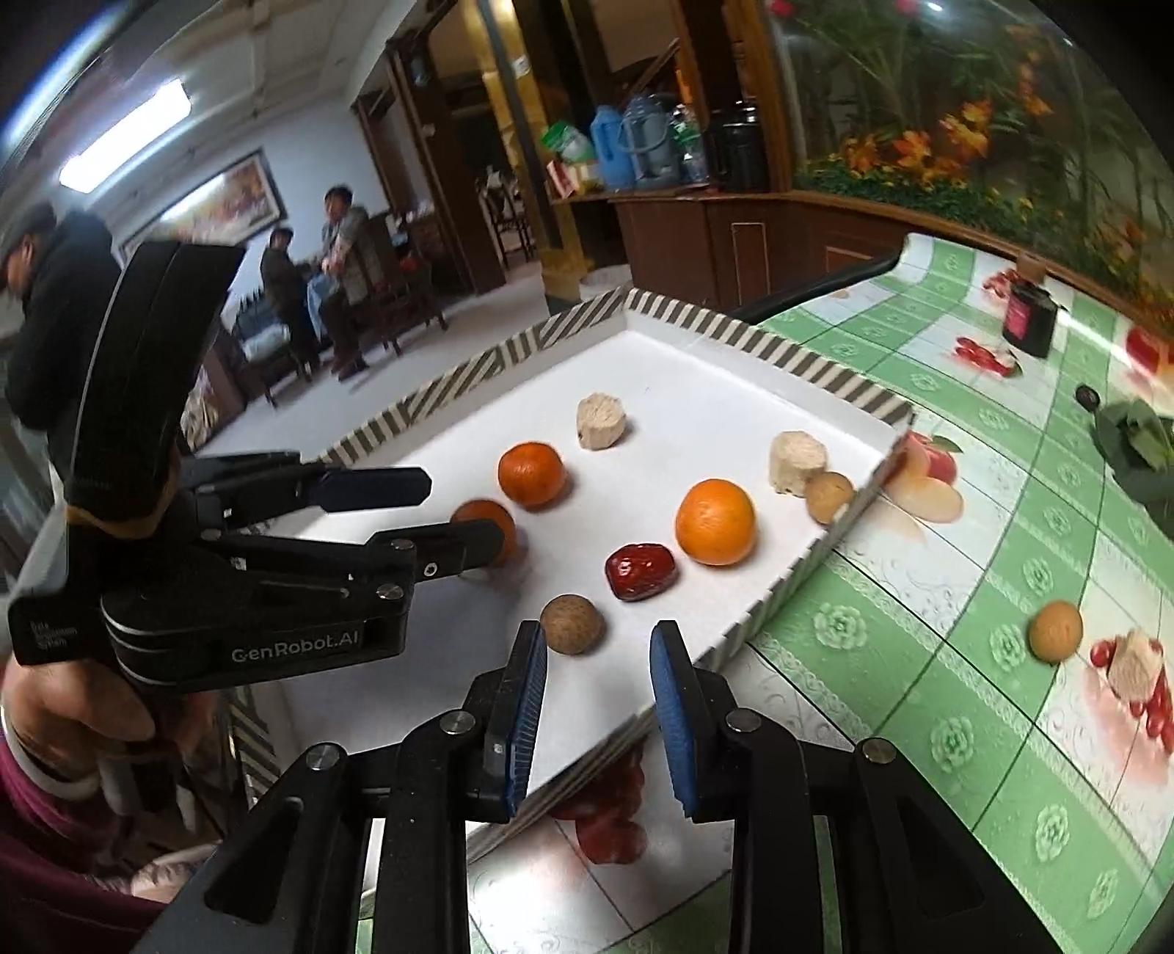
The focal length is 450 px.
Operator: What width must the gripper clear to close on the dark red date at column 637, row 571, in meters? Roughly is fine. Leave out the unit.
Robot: 0.03
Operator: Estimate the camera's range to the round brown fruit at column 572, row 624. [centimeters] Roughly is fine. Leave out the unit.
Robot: 16
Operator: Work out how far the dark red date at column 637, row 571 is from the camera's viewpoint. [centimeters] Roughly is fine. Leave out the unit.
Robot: 17
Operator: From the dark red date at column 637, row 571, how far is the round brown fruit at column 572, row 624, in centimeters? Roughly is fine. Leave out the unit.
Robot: 3
